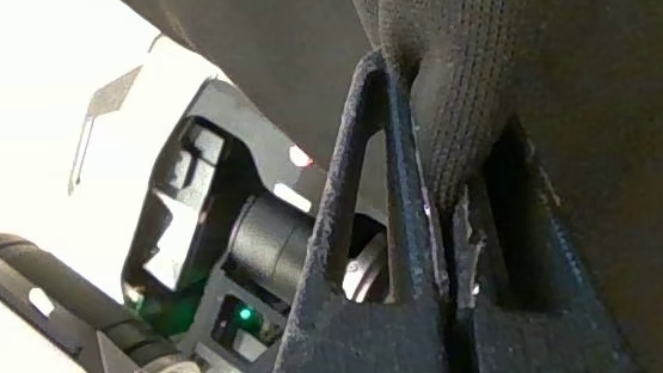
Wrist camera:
1. Distance of the spot at pixel (326, 128) from the lens, in cm?
about 26.5 centimeters
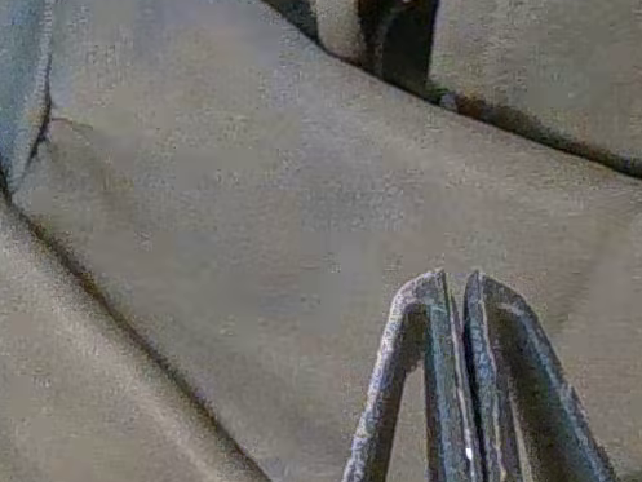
2. Distance of the spot at pixel (128, 147) from the lens, in cm?
about 30.1 centimeters
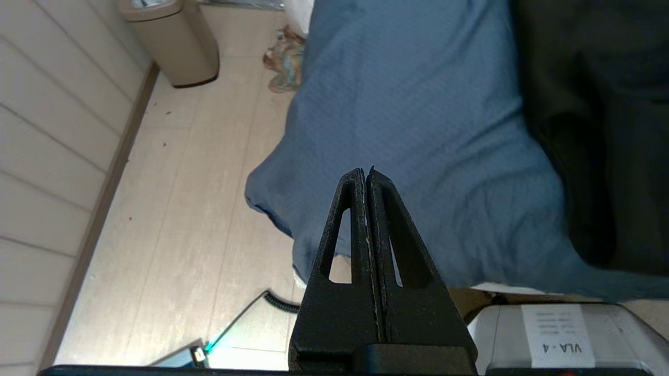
3. Distance of the spot at pixel (99, 310) from the lens, in cm?
about 101.0 centimeters
